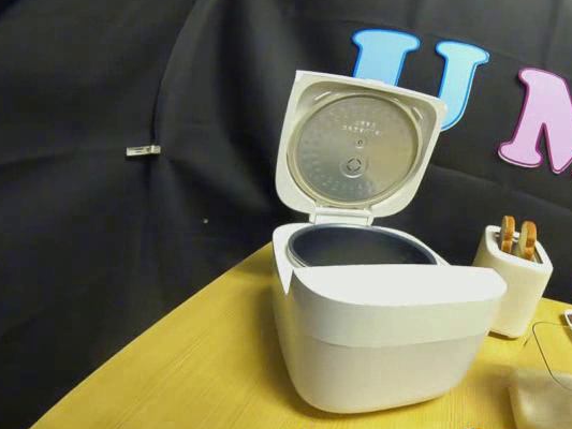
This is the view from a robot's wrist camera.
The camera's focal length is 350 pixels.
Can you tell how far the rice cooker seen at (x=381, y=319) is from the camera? around 26.0 cm
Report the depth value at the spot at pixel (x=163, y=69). around 85.6 cm
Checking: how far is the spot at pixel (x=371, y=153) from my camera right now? around 51.1 cm
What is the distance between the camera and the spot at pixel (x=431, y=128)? around 48.7 cm
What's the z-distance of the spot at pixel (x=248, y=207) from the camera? around 92.6 cm
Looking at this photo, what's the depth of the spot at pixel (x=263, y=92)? around 84.4 cm
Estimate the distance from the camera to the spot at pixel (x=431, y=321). around 26.7 cm
